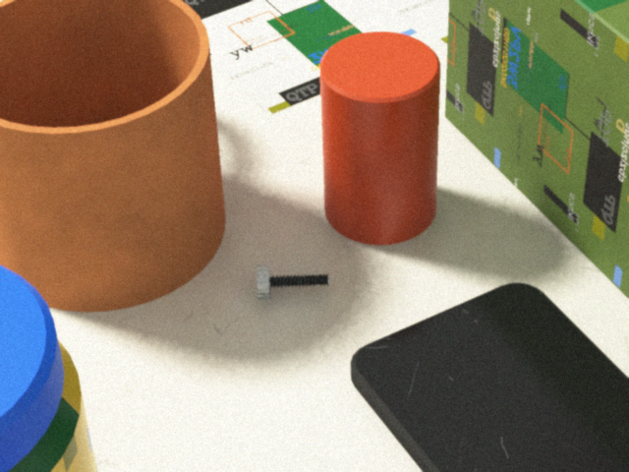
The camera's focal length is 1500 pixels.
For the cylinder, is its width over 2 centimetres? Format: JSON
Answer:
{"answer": true}
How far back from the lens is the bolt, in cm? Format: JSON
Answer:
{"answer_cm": 52.4}
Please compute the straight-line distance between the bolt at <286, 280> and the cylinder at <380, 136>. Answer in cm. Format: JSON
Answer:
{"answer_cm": 6.0}
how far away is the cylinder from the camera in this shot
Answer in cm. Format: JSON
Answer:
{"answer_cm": 51.2}
